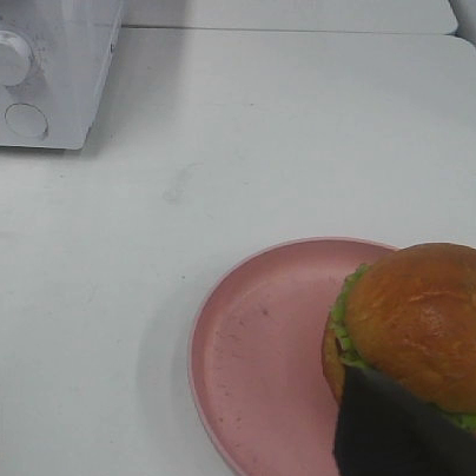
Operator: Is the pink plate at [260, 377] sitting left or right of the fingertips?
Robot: Right.
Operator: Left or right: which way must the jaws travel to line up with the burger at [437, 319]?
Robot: Right.
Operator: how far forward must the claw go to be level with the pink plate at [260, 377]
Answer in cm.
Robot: 23.5 centimetres.
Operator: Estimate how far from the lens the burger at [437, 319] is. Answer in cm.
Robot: 30.8 centimetres.
